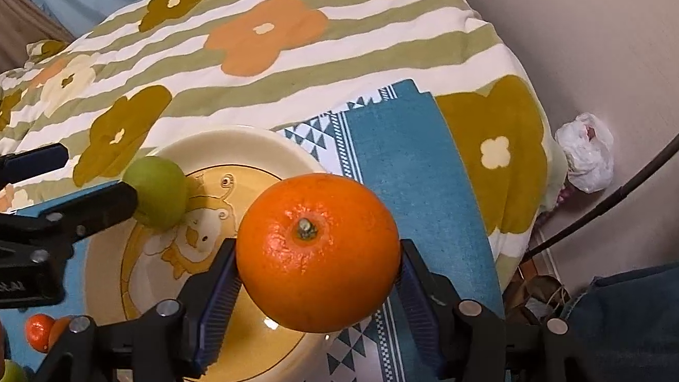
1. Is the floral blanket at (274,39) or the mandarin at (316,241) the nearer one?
The mandarin is closer.
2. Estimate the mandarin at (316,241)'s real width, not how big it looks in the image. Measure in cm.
Roughly 5.6cm.
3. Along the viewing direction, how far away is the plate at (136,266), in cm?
I'd say 20.9cm.
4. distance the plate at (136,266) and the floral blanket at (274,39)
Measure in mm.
Around 563mm.
